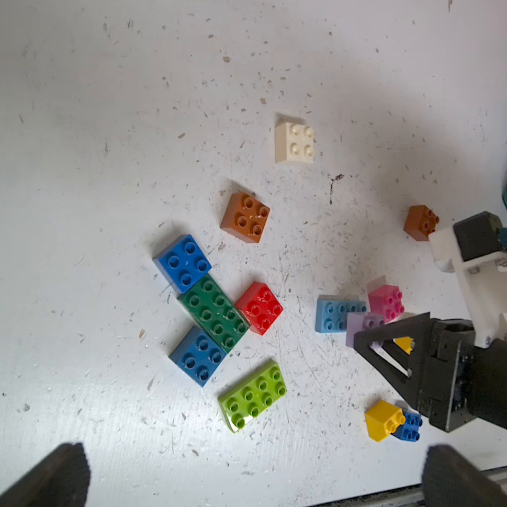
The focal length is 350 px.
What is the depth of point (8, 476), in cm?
23.2
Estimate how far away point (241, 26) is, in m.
0.31
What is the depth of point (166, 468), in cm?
28.8
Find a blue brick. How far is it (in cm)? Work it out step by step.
Pixel: (184, 261)
Edges: (170, 245), (197, 281)
Size in the image = sqrt((197 - 170)**2 + (281 - 245)**2) = 45 px
True size ~ 3.3 cm
Distance = focal length * true size / size in the image = 350 * 3.3 / 45 = 25.7 cm
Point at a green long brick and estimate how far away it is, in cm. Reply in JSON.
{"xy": [215, 313], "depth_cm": 29.3}
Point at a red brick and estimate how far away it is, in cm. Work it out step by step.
Pixel: (259, 308)
Edges: (243, 294), (274, 321)
Size in the image = sqrt((274 - 243)**2 + (321 - 294)**2) = 41 px
True size ~ 3.7 cm
Distance = focal length * true size / size in the image = 350 * 3.7 / 41 = 31.6 cm
